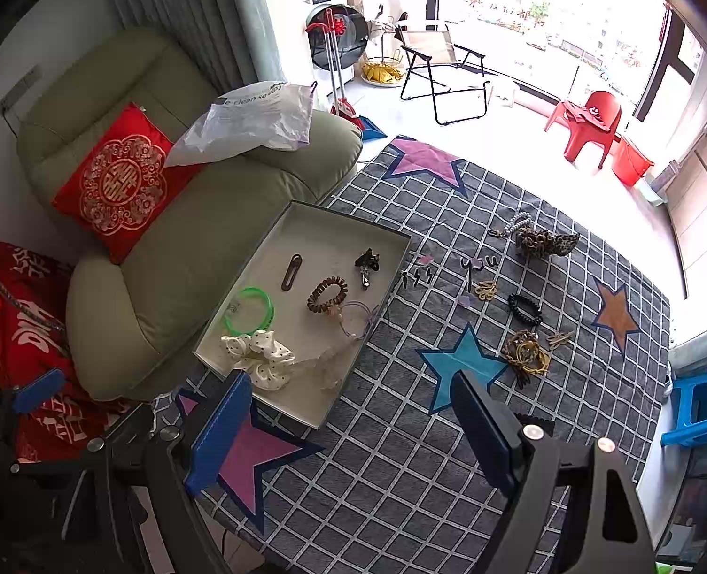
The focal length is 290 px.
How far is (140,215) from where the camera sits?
0.652 meters

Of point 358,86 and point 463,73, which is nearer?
point 463,73

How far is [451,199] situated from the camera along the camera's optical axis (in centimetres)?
49.2

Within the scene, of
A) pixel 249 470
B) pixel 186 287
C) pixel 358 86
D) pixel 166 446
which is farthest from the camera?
pixel 358 86

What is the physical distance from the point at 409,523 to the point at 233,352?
32.0cm

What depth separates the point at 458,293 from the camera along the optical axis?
0.407m

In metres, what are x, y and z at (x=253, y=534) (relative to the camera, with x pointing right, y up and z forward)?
(-0.134, -0.332, 0.264)

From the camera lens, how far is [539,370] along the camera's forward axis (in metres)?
0.331

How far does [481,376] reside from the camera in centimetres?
35.1

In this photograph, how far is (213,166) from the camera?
0.722m

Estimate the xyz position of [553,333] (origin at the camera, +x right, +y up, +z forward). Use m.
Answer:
(0.310, -0.069, 0.366)

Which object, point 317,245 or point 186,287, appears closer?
point 317,245

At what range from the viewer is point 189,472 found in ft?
0.198

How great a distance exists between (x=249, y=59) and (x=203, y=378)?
3.247 feet

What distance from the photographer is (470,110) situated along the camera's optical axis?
5.147ft

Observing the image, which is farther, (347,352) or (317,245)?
(317,245)

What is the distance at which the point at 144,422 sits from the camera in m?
0.117

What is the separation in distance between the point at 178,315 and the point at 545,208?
0.812 metres

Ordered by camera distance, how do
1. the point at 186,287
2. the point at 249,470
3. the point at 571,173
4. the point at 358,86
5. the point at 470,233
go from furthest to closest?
the point at 358,86, the point at 571,173, the point at 186,287, the point at 470,233, the point at 249,470

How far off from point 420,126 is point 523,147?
66.3cm

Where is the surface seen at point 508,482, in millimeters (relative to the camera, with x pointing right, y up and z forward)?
(44, -55, 59)

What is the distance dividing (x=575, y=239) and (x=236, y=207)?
70.2 centimetres

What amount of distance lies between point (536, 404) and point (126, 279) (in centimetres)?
93.9
